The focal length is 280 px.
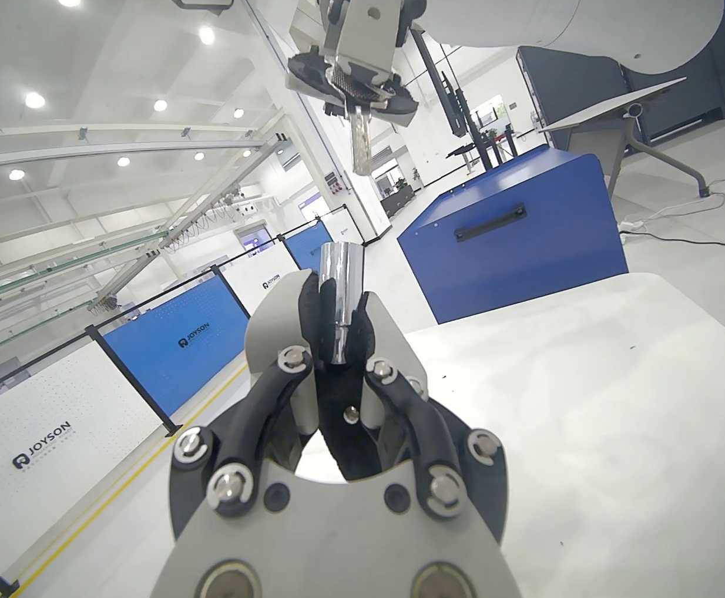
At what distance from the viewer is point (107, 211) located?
4.46 m

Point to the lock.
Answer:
[335,277]

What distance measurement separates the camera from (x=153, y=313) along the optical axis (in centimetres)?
288.4

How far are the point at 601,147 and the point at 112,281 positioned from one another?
6.99m

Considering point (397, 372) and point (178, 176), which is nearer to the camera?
point (397, 372)

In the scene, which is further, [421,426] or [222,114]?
[222,114]

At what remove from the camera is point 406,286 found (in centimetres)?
294.2

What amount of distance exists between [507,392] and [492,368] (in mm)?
62

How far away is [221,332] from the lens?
3.24 meters

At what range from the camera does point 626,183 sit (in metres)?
2.52

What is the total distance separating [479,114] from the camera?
5853mm

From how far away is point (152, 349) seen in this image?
9.332ft

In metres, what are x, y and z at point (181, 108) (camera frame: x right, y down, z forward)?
(-2.944, -3.110, 4.211)

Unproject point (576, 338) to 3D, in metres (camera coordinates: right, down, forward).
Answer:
(0.322, 0.059, 0.432)

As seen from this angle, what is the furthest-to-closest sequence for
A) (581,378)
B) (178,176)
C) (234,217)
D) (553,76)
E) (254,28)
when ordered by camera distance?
1. (234,217)
2. (178,176)
3. (254,28)
4. (553,76)
5. (581,378)

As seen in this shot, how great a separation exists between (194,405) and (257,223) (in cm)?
474.9

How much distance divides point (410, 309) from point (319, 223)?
3.77m

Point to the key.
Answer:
[359, 143]

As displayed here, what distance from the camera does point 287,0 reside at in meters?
3.35
